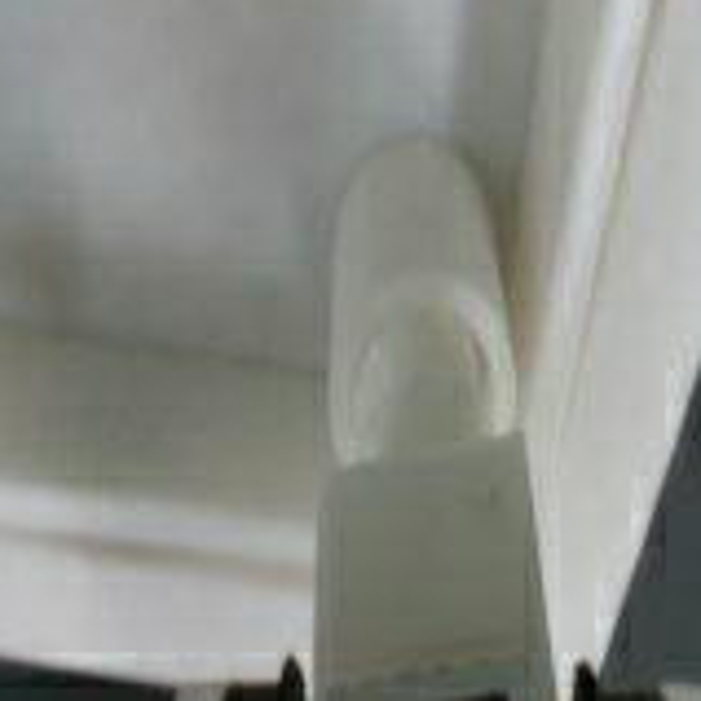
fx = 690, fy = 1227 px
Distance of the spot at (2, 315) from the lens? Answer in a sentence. The spot at (2, 315) has a depth from the camera of 15.4 centimeters.
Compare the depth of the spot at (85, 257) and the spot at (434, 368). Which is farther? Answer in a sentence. In terms of distance to the camera, between the spot at (85, 257) and the spot at (434, 368) the larger belongs to the spot at (85, 257).
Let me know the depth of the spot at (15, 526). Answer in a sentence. The distance between the camera and the spot at (15, 526) comes out to 14.0 centimeters.
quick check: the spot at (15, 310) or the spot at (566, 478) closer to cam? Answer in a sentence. Between the spot at (15, 310) and the spot at (566, 478), the lens is nearest to the spot at (566, 478).
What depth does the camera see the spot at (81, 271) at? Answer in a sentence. From where the picture was taken, the spot at (81, 271) is about 15.0 centimeters away.
